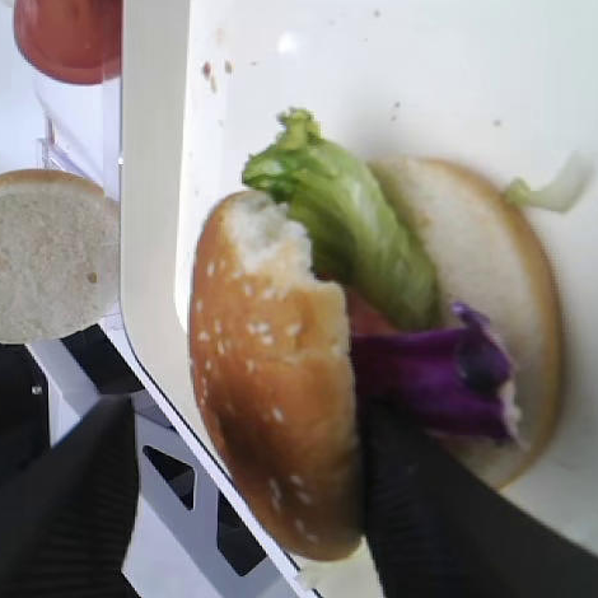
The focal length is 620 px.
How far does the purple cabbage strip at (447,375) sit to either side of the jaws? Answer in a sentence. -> Laterally, the purple cabbage strip at (447,375) lies away from the gripper tips by 3.5 centimetres right.
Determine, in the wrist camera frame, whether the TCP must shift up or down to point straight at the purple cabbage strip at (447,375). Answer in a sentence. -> For the fingers to point right at the purple cabbage strip at (447,375), the wrist-cam view says move up.
